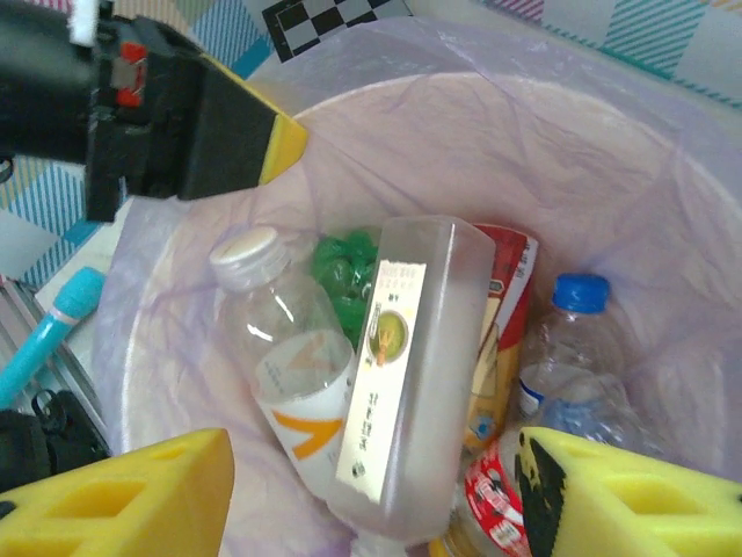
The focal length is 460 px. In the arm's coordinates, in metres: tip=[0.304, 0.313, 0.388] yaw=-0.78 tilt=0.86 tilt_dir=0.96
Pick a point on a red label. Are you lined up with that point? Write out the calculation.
Red label: pixel (495, 504)
Spot straight below the gripper: (433, 460)
Offset right in the image ≈ 0.030 m
Offset up in the image ≈ -0.022 m
Image right, in the arm's axes = (cos(yaw), sin(yaw)) = (cos(-0.78), sin(-0.78)) = (0.711, -0.703)
Image up, in the arm's axes = (-sin(yaw), cos(yaw)) = (0.703, 0.711)
Move = offset right × image right + offset up × image up = 0.030 × (0.711, -0.703) + (-0.022) × (0.703, 0.711) = (0.006, -0.037) m
Goal = tip + move = (0.304, 0.313) + (0.006, -0.037) = (0.310, 0.276) m
Length of the move = √(0.006² + (-0.037)²) = 0.037 m
Lined up (within 0.02 m)? 0.037 ≥ 0.02, so no
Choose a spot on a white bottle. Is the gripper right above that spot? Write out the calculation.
White bottle: pixel (279, 324)
Spot straight below the gripper: (433, 460)
Offset right in the image ≈ -0.077 m
Offset up in the image ≈ 0.071 m
Image right, in the arm's axes = (cos(yaw), sin(yaw)) = (cos(-0.78), sin(-0.78)) = (0.711, -0.703)
Image up, in the arm's axes = (-sin(yaw), cos(yaw)) = (0.703, 0.711)
Move = offset right × image right + offset up × image up = -0.077 × (0.711, -0.703) + 0.071 × (0.703, 0.711) = (-0.005, 0.105) m
Goal = tip + move = (0.304, 0.313) + (-0.005, 0.105) = (0.299, 0.418) m
Length of the move = √((-0.005)² + 0.105²) = 0.105 m
Lined up (within 0.02 m)? 0.105 ≥ 0.02, so no
